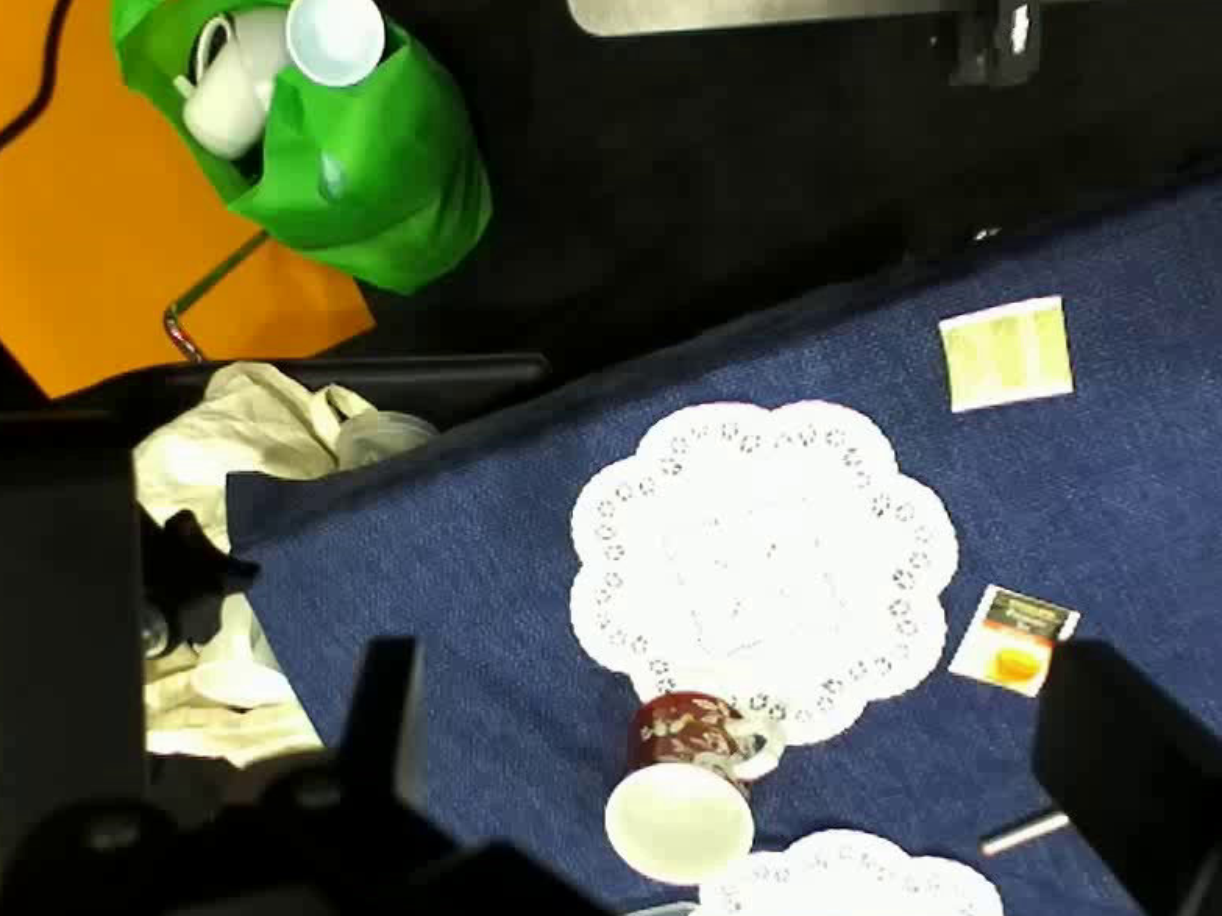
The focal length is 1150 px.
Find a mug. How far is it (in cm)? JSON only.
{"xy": [707, 748], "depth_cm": 74.3}
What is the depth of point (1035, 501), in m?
0.687
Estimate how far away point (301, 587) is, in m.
0.823
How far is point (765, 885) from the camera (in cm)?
82.4
